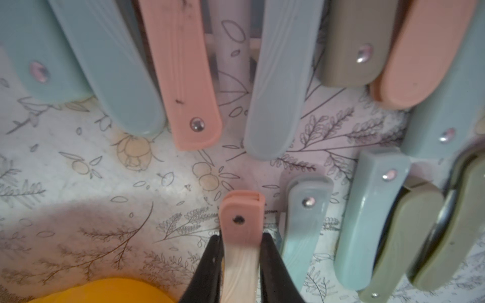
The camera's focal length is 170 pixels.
How much should the end effector move right or left, up or down, and forward or back to get to the folded pink fruit knife @ x=241, y=220?
0.0 cm to the right, 2.1 cm up and 0.1 cm back.
